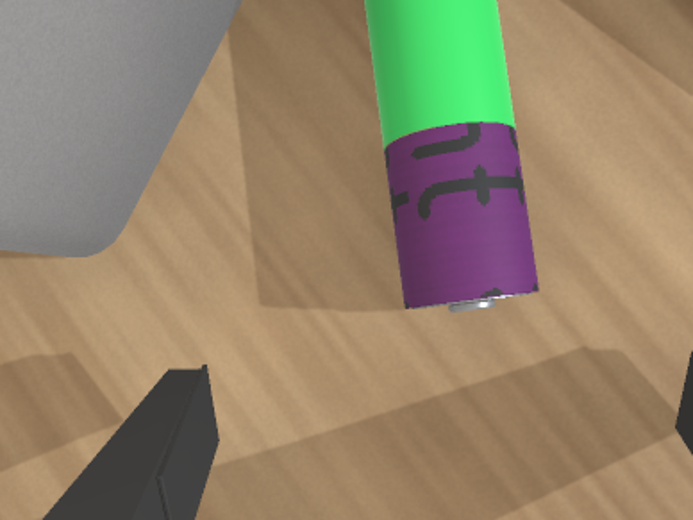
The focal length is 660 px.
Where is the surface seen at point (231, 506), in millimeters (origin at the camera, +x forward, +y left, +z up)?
(119, 21, -44)

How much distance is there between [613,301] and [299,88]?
67 mm

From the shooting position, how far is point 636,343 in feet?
0.346

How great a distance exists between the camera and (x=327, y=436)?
0.116 meters

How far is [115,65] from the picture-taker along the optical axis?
103mm

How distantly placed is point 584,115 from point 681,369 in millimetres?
45

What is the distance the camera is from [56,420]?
0.421 feet

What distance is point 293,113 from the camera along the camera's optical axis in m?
0.121

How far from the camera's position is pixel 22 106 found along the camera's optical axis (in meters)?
0.092

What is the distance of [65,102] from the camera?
0.098m

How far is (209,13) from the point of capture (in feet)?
0.387

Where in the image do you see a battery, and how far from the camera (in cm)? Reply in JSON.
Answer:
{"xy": [445, 117], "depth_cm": 9.4}

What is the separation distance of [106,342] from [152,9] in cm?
6.1

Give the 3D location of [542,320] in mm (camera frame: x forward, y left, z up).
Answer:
(109, -33, -10)

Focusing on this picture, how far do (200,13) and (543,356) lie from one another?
83 millimetres

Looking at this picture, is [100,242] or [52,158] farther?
[100,242]
